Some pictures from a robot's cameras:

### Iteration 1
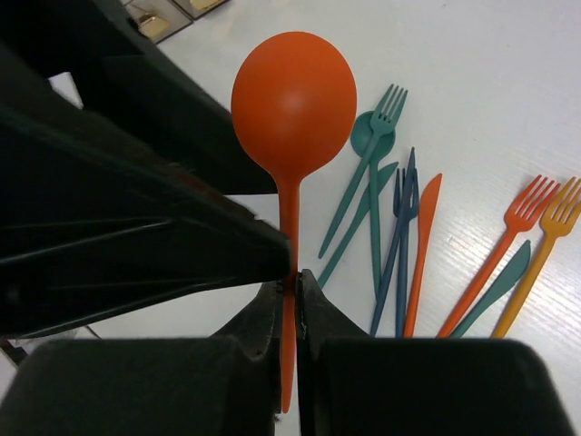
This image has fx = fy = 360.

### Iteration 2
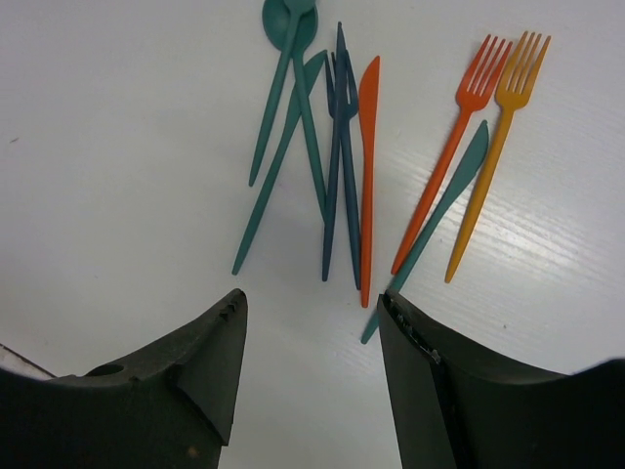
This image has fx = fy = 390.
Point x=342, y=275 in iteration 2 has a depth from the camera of 303 mm.
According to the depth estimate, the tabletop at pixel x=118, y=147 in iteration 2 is 327 mm from the camera.
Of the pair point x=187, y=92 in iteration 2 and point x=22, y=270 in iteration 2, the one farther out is point x=22, y=270 in iteration 2.
